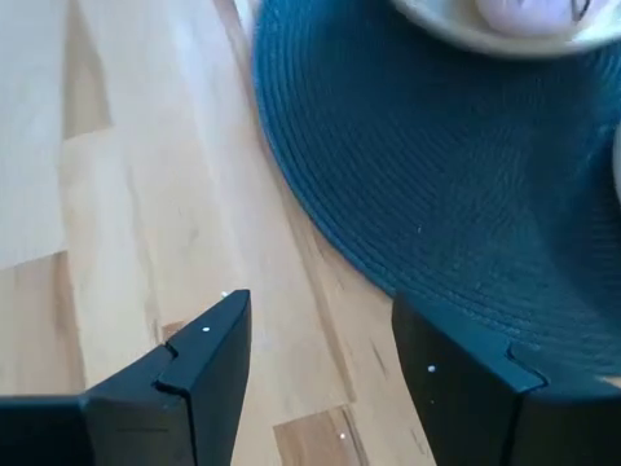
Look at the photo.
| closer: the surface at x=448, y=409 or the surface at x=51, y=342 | the surface at x=448, y=409 |
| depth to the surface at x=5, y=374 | 21.4 centimeters |
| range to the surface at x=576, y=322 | 22.0 centimeters |
